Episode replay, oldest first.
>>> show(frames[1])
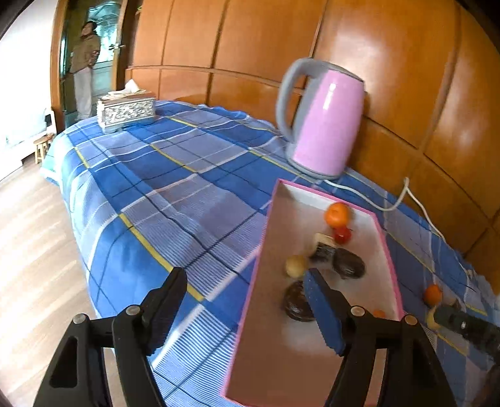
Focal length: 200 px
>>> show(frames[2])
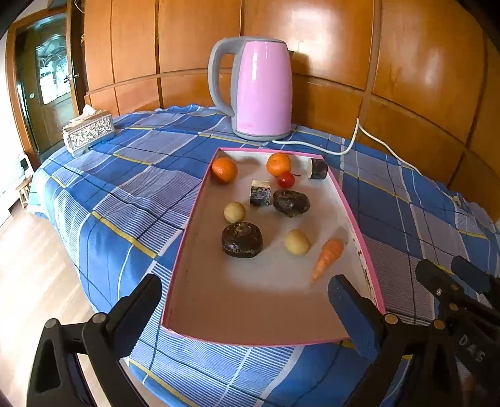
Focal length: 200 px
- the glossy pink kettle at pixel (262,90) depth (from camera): 363 mm
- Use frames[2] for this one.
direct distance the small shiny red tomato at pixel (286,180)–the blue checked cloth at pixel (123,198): 253 mm
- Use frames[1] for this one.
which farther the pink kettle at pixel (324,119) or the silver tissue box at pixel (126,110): the silver tissue box
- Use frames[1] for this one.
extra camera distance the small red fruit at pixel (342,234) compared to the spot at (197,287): 79 mm
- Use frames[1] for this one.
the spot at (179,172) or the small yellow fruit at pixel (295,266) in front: the small yellow fruit at pixel (295,266)
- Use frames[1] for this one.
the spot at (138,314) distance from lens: 62 mm
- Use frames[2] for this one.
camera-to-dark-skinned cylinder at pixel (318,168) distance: 297 mm
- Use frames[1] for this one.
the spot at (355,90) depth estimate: 299 mm
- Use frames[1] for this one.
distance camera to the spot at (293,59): 477 mm
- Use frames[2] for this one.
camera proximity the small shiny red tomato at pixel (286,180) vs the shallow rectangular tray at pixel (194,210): the shallow rectangular tray
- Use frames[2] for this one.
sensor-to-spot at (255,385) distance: 125 mm
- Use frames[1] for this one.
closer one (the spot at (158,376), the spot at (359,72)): the spot at (158,376)
